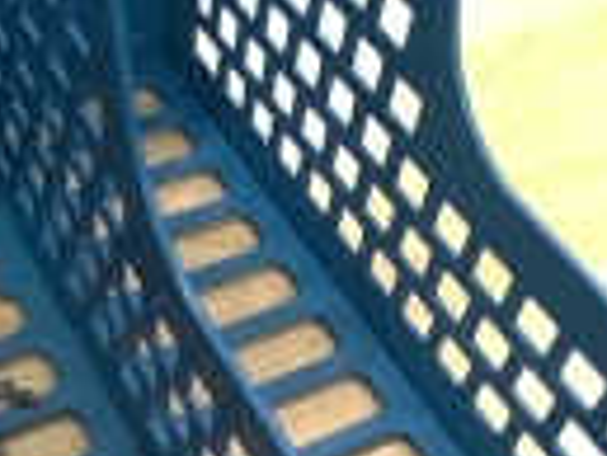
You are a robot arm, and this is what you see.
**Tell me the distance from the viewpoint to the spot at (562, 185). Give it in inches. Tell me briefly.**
It's about 15.2 in away.

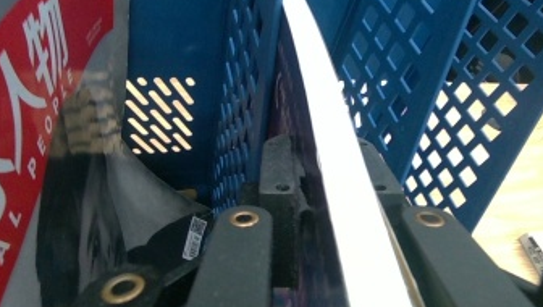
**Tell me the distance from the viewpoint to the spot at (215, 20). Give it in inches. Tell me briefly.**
It's about 8.4 in away.

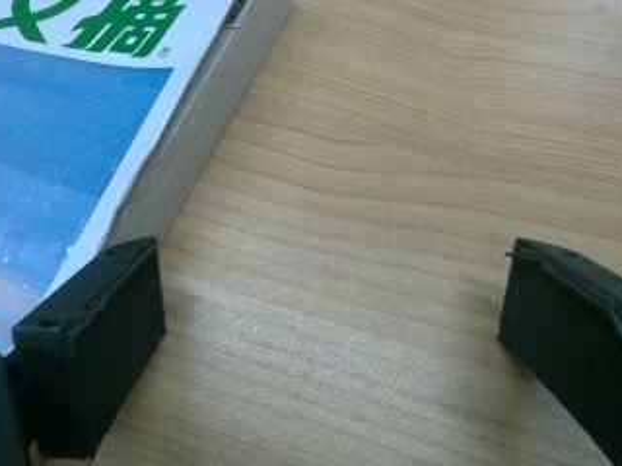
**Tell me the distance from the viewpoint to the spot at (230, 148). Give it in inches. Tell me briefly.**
It's about 5.0 in away.

